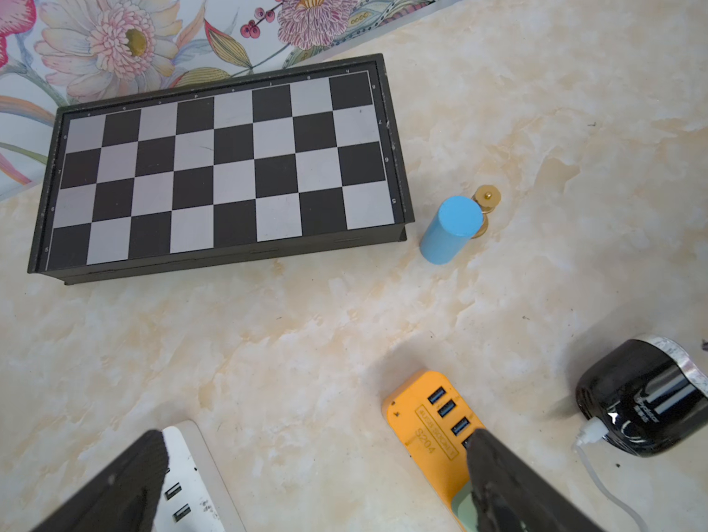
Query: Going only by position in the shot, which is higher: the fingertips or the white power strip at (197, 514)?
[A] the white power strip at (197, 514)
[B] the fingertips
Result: B
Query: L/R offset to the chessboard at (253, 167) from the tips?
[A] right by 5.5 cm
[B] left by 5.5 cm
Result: B
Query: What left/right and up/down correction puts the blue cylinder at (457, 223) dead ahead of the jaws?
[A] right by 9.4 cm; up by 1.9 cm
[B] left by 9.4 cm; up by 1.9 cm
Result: A
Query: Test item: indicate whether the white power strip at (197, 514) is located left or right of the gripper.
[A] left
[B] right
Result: A
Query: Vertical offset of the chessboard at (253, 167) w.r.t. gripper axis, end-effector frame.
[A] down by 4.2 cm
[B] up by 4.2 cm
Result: B
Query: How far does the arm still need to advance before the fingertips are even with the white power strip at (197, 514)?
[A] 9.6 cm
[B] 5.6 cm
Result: B
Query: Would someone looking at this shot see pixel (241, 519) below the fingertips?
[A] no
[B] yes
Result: B
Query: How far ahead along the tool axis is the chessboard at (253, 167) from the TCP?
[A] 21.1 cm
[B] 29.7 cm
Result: A
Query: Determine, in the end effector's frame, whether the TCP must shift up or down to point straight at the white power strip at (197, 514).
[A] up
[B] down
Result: B
